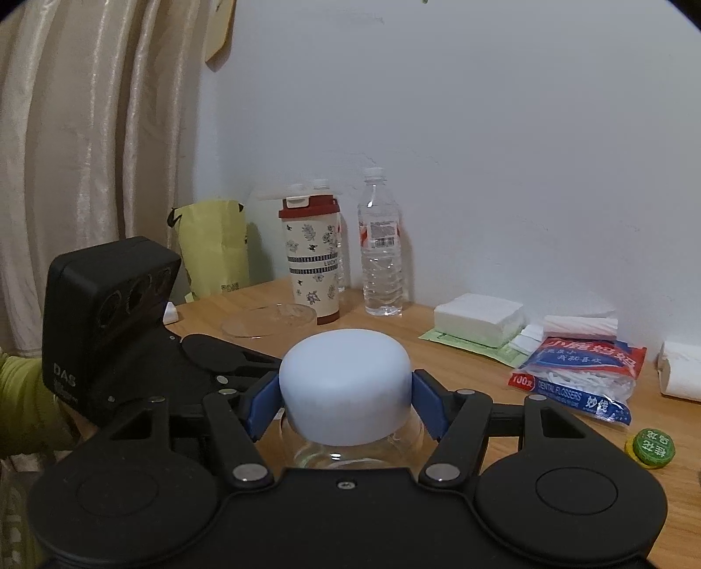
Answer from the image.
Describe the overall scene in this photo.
A black gripper is holding a container with a white top at a wooden table. Behind it on the table are a patterned tumbler, clear bottles, a bag, white tissues and a packet of dental flossers. A pale wall is in the background, with a curtain on the left.

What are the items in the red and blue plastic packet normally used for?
Cleaning between teeth

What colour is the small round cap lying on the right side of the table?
Green

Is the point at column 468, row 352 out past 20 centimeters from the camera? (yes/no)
Yes

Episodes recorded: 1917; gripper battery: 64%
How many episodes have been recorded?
1917 episodes have been recorded.

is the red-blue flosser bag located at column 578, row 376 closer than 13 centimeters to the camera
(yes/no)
No

